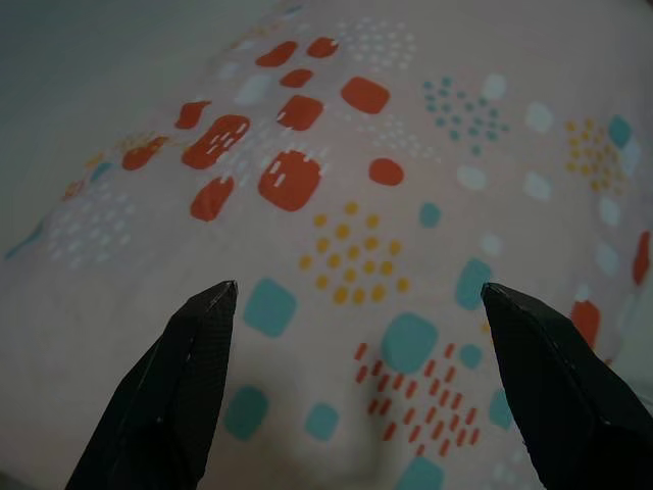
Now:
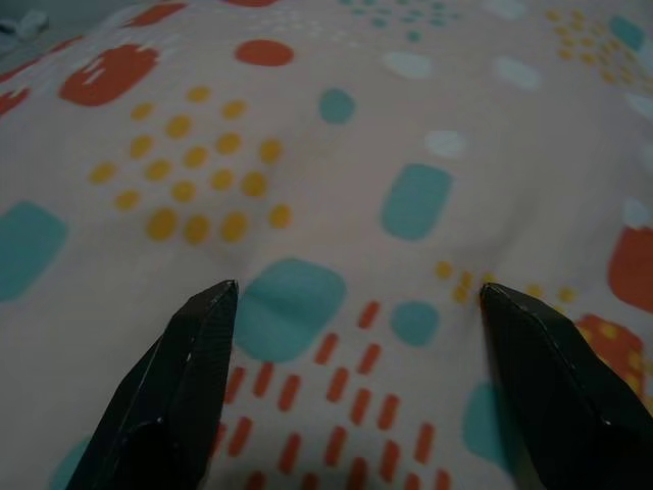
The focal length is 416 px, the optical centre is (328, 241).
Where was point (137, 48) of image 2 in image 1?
[303, 157]
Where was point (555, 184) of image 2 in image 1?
[545, 278]
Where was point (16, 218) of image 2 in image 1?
[266, 287]
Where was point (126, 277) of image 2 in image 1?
[330, 326]
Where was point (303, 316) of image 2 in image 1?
[412, 349]
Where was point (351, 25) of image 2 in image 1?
[435, 138]
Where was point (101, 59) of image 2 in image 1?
[279, 163]
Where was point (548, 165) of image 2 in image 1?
[543, 265]
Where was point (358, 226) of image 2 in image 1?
[441, 303]
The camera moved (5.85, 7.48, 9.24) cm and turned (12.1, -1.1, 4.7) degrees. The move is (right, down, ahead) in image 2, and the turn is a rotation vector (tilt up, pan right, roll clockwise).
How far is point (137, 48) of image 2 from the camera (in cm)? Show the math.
Same point in image 1: (303, 157)
Lens distortion: small
With the camera's turn undone = (303, 157) rotated by (-12.1, 1.1, -4.7) degrees = (308, 248)
Shift in y = 248 - 48 = 200 px
Pixels from centre = 248 - 241 = 7 px
Depth = (focal length · move down - pixels from centre · move ahead) / shift = (416 · 7.48 - 7 · 9.24) / 200 = (3111.68 - 64.68) / 200 = 3047 / 200 = 15.2 cm
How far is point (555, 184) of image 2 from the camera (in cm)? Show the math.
Same point in image 1: (545, 278)
Lens distortion: small
With the camera's turn undone = (545, 278) rotated by (-12.1, 1.1, -4.7) degrees = (570, 351)
Shift in y = 351 - 184 = 167 px
Pixels from centre = 351 - 241 = 110 px
Depth = (focal length · move down - pixels from centre · move ahead) / shift = (416 · 7.48 - 110 · 9.24) / 167 = (3111.68 - 1016.4) / 167 = 2095.28 / 167 = 12.5 cm
